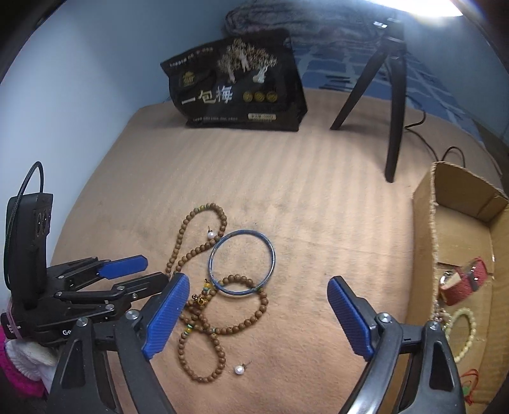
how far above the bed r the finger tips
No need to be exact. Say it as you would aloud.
six centimetres
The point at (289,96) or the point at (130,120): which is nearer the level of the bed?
the point at (130,120)
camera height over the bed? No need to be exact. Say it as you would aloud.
nineteen centimetres
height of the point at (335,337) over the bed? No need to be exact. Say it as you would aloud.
zero centimetres
